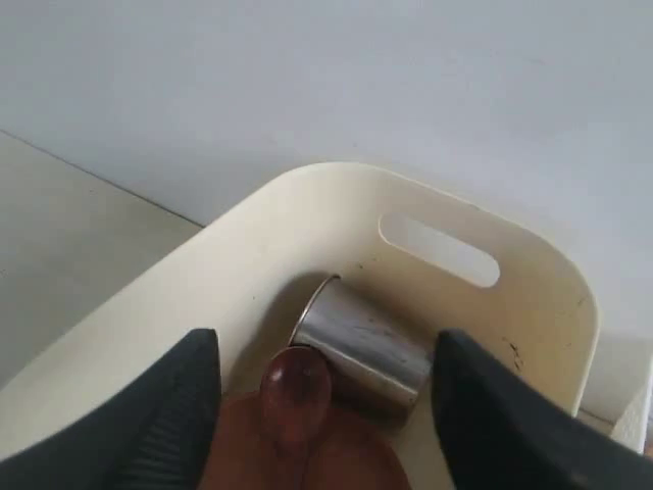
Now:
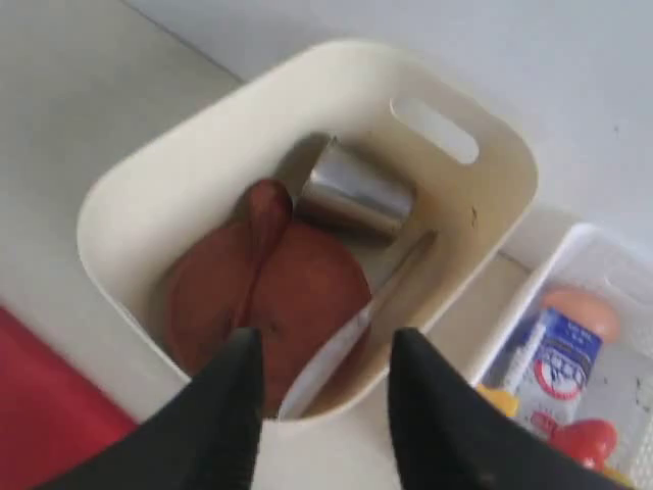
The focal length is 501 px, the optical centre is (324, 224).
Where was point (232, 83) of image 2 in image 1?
[196, 230]
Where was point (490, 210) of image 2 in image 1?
[535, 344]
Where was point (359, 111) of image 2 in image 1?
[344, 242]
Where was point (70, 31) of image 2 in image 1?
[14, 203]
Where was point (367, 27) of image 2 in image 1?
[338, 146]
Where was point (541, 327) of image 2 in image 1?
out of view
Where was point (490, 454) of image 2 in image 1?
on the gripper
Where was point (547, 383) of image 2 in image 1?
out of view
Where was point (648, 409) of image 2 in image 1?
out of view
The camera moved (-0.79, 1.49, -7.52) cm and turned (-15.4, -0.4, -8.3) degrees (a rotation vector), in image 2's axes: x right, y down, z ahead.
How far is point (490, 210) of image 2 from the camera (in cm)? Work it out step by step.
Match in image 1: (535, 344)
Lens distortion: small
Corrected for the turn = (535, 344) rotated by (15.4, 0.4, 8.3) degrees = (522, 236)
Parallax in x = 522 − 490 = 32 px
Pixels from centre = 522 − 324 = 198 px
Depth = (focal length × move right − pixels from centre × move ahead) ÷ parallax = (501 × (-0.79) − 198 × (-7.52)) ÷ 32 = (-395.79 − (-1488.96)) ÷ 32 = 1093.17 ÷ 32 = 34.2 cm
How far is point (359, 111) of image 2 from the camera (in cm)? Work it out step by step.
Match in image 1: (344, 242)
Lens distortion: small
Corrected for the turn = (344, 242) rotated by (15.4, 0.4, 8.3) degrees = (355, 109)
Parallax in x = 355 − 359 = -4 px, too small to triangulate
Estimated depth ≈ 38.9 cm
